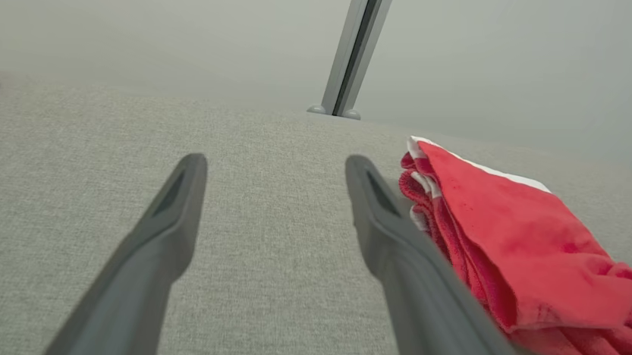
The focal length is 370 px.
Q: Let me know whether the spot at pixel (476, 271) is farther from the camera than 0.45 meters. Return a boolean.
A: False
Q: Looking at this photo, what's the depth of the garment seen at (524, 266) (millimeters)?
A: 217
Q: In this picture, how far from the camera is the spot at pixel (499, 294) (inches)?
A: 8
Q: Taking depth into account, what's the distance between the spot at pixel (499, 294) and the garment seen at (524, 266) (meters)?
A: 0.03
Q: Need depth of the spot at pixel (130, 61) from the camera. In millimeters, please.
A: 637
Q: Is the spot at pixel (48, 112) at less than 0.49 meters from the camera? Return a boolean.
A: True
